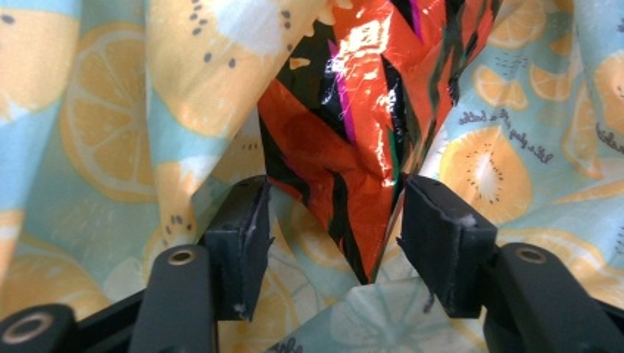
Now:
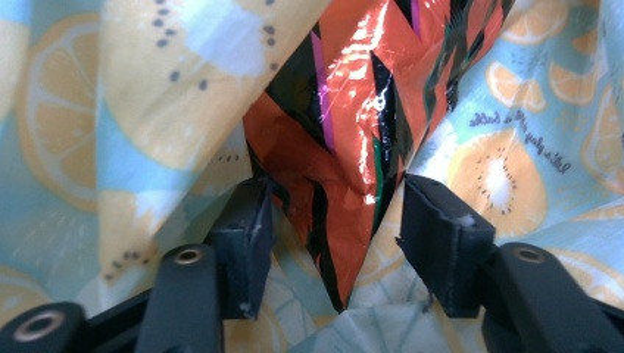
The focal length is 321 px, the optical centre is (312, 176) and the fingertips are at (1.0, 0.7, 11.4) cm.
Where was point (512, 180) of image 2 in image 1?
[499, 172]
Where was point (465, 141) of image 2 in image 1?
[455, 138]
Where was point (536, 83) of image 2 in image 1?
[518, 84]
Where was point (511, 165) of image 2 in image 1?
[497, 159]
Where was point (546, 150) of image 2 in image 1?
[530, 144]
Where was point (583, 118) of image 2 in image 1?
[562, 113]
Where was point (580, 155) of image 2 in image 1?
[561, 146]
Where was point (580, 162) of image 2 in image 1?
[561, 153]
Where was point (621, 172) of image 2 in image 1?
[598, 159]
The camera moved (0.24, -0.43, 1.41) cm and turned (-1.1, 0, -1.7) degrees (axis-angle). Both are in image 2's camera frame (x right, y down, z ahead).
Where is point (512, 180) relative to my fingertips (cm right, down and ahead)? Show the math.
Same point in image 1: (499, 172)
Lens distortion: small
With the camera's turn undone = (499, 172) rotated by (1.1, 0, 1.7) degrees = (499, 171)
Disparity in x = 499 - 512 = -13 px
Pixels from centre = 499 - 312 = 187 px
Depth = (focal length * move right - pixels from centre * move ahead) / disparity = (321 * 0.24 - 187 * 1.41) / (-13) = (77.04 - 263.67) / (-13) = -186.63 / (-13) = 14.4 cm
Right of the camera ~ 9.1 cm
Down from the camera ~ 0.1 cm
From the fingertips = (right, down, depth) - fingertips = (9.1, 0.1, 14.4) - (1.0, 0.7, 11.4) = (8.1, -0.6, 3.0) cm
If I closed now, would that point be between the fingertips? no
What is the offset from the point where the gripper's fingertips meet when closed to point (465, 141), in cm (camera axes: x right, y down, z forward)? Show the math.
Same point in image 1: (455, 138)
Lens distortion: small
With the camera's turn undone = (455, 138) rotated by (1.1, 0, 1.7) degrees = (456, 136)
Disparity in x = 456 - 465 = -9 px, too small to triangulate
Estimated depth ~ 15.1 cm
Right of the camera = (x - centre x) * depth / focal length = (465 - 312) * 15.1 / 321 = 7.2 cm
Down from the camera = (y - centre y) * depth / focal length = (141 - 176) * 15.1 / 321 = -1.6 cm
From the fingertips = (right, down, depth) - fingertips = (7.2, -1.6, 15.1) - (1.0, 0.7, 11.4) = (6.2, -2.3, 3.7) cm
If I closed now, would that point be between the fingertips? no
